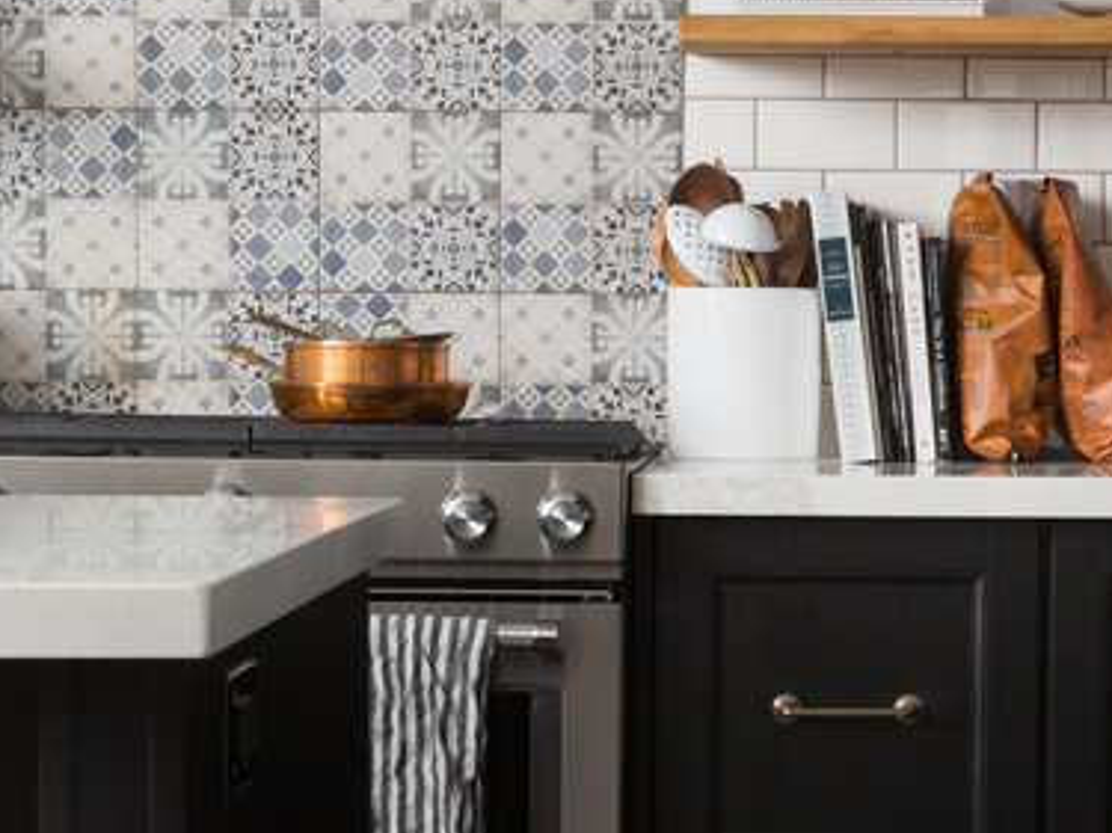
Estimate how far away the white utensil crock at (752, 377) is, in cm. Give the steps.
Opposite edges: (740, 288), (740, 466)
Real size ≈ 21.0 cm
Size in the image = 466 − 288 = 178 px
Focal length ≈ 2750 px
Distance from the camera = focal length × real size / size in the image = 2750 × 21.0 / 178 = 324.4 cm
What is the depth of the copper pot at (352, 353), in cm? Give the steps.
Opposite edges: (225, 345), (450, 367)
Real size ≈ 25.5 cm
Size in the image = √((450 − 225)² + (367 − 345)²) = 226 px
Distance from the camera = focal length × real size / size in the image = 2750 × 25.5 / 226 = 310.3 cm
